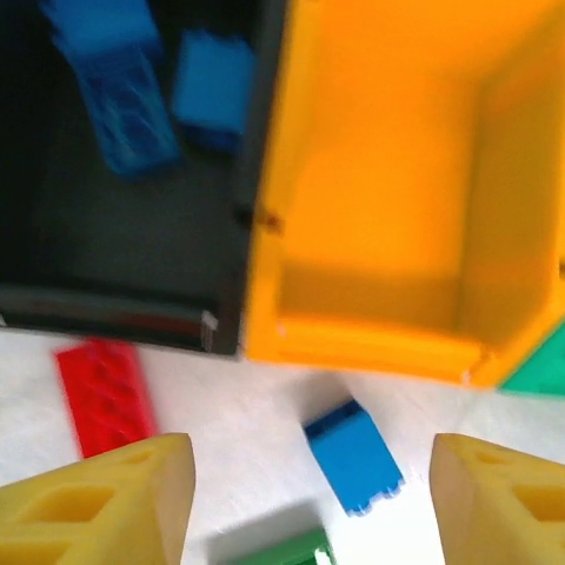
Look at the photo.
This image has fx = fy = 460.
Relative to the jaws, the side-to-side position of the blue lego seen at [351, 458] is 20 mm right.
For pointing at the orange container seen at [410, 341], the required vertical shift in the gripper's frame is down.
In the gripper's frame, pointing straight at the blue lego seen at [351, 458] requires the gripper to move down.
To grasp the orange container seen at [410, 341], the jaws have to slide right.
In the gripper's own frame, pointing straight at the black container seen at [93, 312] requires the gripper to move down.
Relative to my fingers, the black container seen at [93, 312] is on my left.
